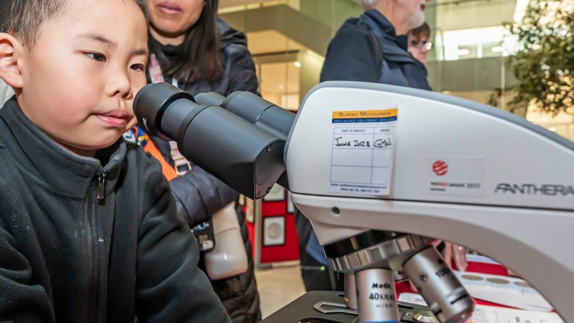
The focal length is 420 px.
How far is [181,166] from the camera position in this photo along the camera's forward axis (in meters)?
1.00

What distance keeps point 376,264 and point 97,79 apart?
0.39m

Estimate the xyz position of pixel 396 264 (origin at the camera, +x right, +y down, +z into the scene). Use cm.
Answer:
(9, 9, 34)

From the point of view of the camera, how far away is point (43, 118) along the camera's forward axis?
0.52m

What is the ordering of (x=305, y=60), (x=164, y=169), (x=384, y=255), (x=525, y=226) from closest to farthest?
(x=525, y=226), (x=384, y=255), (x=164, y=169), (x=305, y=60)

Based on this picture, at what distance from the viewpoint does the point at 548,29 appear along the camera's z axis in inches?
81.8

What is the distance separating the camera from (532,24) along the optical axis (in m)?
2.15

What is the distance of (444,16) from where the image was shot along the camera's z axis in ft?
12.7

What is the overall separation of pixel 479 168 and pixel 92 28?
0.46 metres

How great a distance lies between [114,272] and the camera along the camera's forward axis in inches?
23.1

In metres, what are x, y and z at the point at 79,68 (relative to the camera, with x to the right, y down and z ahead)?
(-0.24, -0.11, 0.50)

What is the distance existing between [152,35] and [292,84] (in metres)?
4.42

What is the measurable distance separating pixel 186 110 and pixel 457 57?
3.62m

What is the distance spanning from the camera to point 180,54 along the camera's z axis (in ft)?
3.57

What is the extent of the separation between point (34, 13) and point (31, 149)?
0.55 ft

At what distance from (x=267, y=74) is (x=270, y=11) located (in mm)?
798

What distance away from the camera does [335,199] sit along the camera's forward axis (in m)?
0.33

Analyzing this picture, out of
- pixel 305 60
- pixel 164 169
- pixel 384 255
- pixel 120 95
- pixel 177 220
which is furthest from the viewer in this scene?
pixel 305 60

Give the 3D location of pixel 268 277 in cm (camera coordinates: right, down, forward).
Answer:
(-17, 108, 383)

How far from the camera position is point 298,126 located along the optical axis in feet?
1.14

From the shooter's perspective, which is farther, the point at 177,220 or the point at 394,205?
the point at 177,220

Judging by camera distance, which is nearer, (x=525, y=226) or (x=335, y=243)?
(x=525, y=226)

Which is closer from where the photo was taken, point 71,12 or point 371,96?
point 371,96
